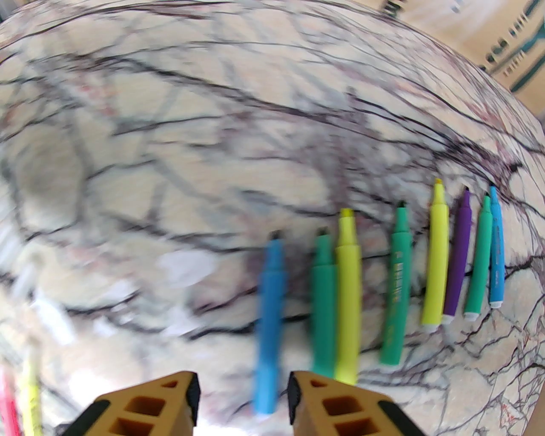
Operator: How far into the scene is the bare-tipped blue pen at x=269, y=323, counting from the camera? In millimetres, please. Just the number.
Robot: 161
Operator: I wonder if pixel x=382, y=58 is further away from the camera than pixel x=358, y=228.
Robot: Yes
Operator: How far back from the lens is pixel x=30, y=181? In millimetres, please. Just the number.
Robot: 193
